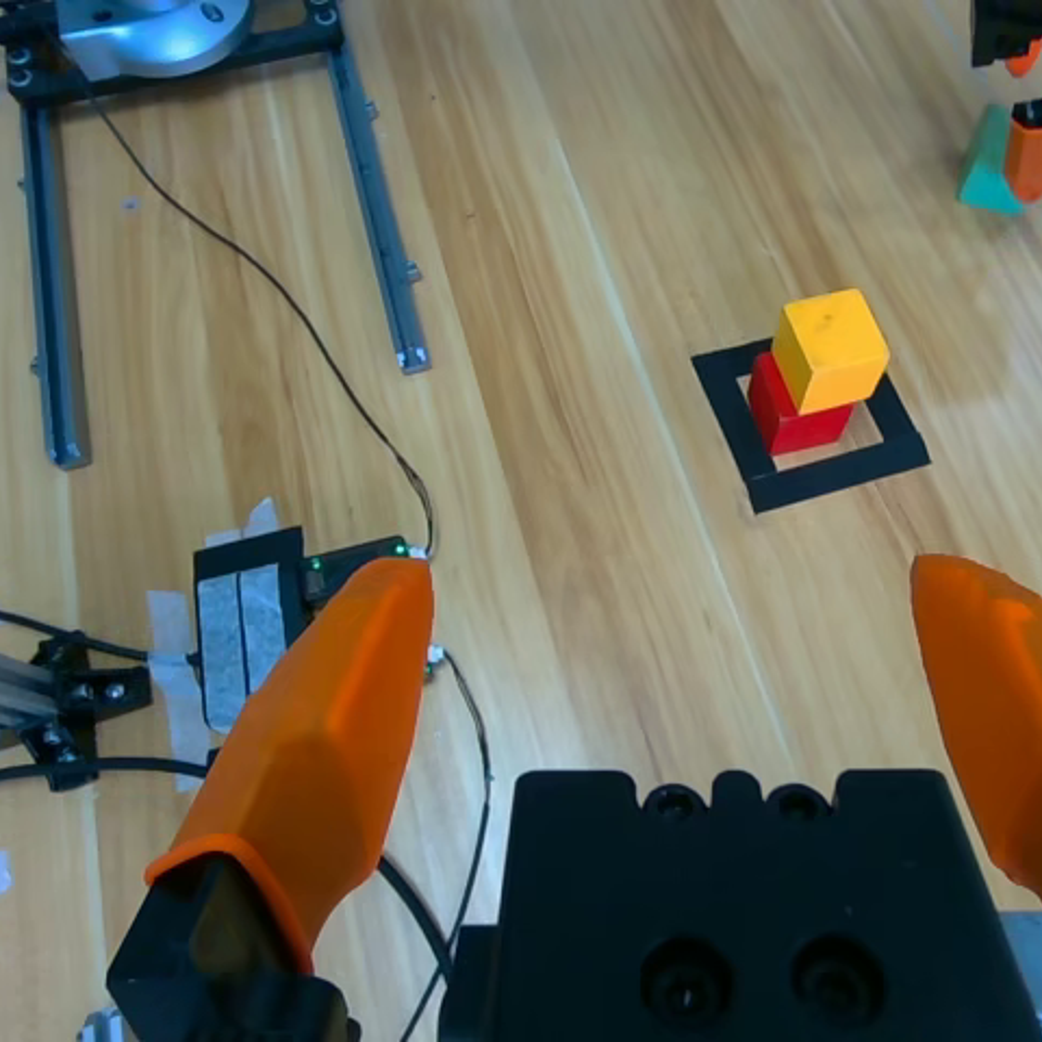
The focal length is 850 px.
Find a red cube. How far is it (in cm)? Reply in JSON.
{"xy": [786, 433], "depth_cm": 43.8}
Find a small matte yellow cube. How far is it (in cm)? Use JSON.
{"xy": [830, 348], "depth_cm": 39.1}
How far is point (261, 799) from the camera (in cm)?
9.2
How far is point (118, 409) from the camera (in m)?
0.468
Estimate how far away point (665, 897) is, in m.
0.070
